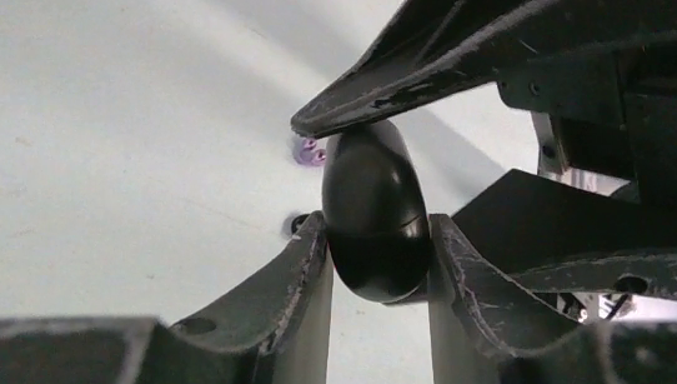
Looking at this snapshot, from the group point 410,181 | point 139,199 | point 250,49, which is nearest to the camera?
point 410,181

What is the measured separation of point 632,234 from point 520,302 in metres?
0.09

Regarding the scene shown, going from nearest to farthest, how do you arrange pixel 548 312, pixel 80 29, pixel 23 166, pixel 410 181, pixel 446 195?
pixel 548 312 < pixel 410 181 < pixel 23 166 < pixel 80 29 < pixel 446 195

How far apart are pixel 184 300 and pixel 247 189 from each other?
0.351ft

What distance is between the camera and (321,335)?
108 mm

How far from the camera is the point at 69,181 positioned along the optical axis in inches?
15.42

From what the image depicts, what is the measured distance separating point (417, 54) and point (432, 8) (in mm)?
25

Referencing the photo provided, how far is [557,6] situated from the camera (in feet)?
0.38

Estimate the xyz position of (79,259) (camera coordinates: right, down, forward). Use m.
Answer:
(-0.168, 0.043, 0.373)

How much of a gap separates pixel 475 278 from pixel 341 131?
60mm

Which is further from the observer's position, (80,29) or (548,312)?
(80,29)

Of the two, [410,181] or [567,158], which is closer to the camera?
[410,181]

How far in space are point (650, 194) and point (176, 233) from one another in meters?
0.34

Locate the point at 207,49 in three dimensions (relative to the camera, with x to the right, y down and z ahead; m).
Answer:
(-0.120, -0.132, 0.504)

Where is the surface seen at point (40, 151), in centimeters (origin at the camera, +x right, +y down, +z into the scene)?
(-20.4, -2.8, 39.0)

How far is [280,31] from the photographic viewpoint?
1.845 feet

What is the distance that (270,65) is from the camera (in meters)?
0.53

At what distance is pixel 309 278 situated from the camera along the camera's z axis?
0.10 m

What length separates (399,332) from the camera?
0.47 m

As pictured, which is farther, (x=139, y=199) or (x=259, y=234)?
(x=259, y=234)

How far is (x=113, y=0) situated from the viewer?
1.559 ft

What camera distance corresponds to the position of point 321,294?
108 mm

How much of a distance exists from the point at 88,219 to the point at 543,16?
35.0cm
